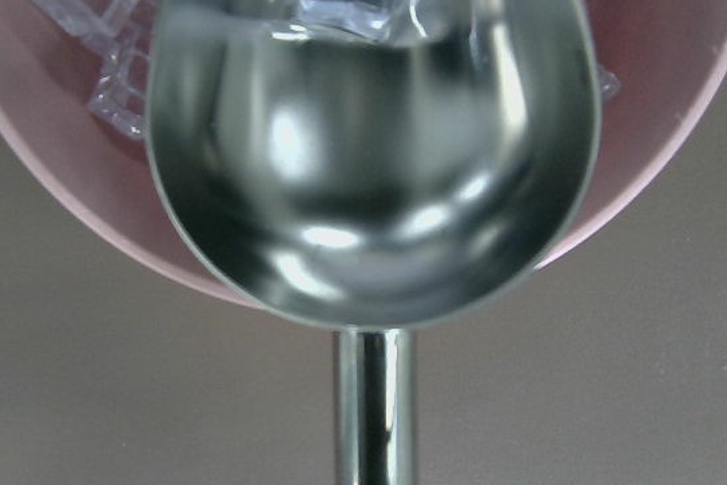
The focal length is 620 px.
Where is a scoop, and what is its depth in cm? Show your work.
Location: (368, 186)
Edges: (189, 243), (551, 243)
Apparent size = 551 - 189 = 362 px
Actual size ≈ 7.2 cm
Distance from the camera = focal length · actual size / apparent size = 620 · 7.2 / 362 = 12.3 cm
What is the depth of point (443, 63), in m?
0.136
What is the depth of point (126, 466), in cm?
24.2
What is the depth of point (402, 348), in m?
0.115
